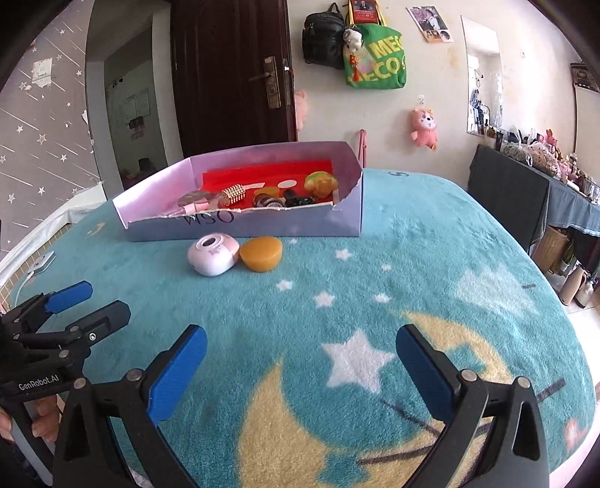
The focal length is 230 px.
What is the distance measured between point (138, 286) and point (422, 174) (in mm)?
525

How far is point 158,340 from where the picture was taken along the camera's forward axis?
0.137m

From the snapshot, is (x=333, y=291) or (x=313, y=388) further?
(x=333, y=291)

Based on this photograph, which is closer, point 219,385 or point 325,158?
point 219,385

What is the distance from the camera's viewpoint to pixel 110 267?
0.219 metres

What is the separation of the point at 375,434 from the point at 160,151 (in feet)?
15.043

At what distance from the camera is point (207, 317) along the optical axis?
156mm

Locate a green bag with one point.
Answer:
[378, 60]

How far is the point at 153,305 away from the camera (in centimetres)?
16.6

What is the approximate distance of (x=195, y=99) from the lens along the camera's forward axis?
969mm

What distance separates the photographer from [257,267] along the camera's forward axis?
0.187m

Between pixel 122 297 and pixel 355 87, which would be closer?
pixel 122 297

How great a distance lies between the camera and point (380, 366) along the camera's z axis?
116 mm

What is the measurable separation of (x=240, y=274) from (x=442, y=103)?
4.768ft

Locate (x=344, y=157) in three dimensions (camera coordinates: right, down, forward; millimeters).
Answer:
(74, -175, 358)

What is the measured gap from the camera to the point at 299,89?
1.020 metres

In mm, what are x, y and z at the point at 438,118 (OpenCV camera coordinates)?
(799, -827, 968)

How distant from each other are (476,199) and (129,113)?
17.301 feet

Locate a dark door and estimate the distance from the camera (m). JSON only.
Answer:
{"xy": [228, 71], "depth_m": 0.800}

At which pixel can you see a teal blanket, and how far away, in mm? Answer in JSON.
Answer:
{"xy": [431, 244], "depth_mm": 208}
